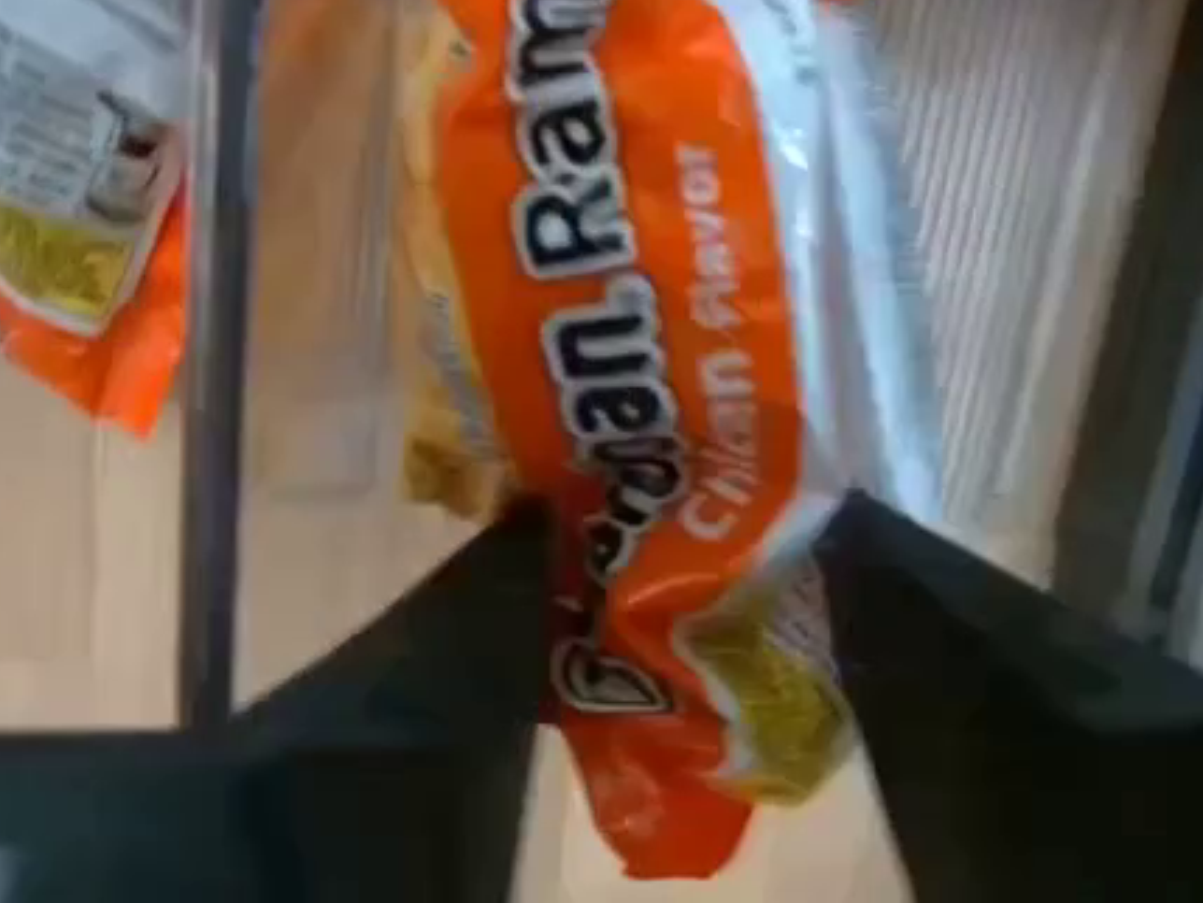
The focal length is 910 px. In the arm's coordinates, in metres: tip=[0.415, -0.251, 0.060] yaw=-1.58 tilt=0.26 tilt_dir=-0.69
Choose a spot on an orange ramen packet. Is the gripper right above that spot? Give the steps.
Orange ramen packet: pixel (651, 374)
Going straight down, the gripper lands at: (665, 552)
Error right in the image ~ -0.005 m
Error up in the image ~ 0.024 m
Image right, in the arm's axes = (cos(yaw), sin(yaw)) = (cos(-1.58), sin(-1.58)) = (-0.009, -1.000)
Image up, in the arm's axes = (-sin(yaw), cos(yaw)) = (1.000, -0.009)
Move = error right * image right + error up * image up = -0.005 * (-0.009, -1.000) + 0.024 * (1.000, -0.009) = (0.024, 0.005) m
Target = tip + move = (0.415, -0.251) + (0.024, 0.005) = (0.439, -0.246) m
Distance to move = sqrt(0.024**2 + 0.005**2) = 0.025 m
Lined up (within 0.02 m)? 0.025 >= 0.02, so no
